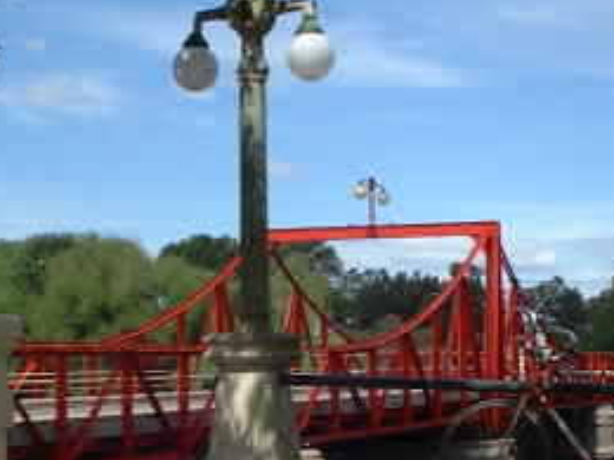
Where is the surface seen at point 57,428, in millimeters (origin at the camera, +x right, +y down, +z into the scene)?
(-2449, 1950, 14165)

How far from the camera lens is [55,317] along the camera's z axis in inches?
2846

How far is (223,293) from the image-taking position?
26.3m

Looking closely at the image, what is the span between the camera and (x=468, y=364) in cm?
3420

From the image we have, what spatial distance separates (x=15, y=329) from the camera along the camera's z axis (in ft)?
29.6

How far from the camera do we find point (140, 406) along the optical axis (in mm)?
25952

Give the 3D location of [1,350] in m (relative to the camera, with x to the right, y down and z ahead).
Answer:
(-1.93, 0.76, 9.10)

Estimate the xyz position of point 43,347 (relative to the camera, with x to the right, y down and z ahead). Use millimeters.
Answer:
(-2248, 1009, 12344)

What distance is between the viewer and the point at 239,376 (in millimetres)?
7854

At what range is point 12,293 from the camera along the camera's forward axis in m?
78.1

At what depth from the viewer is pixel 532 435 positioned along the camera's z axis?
7.00m

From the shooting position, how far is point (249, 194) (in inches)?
326
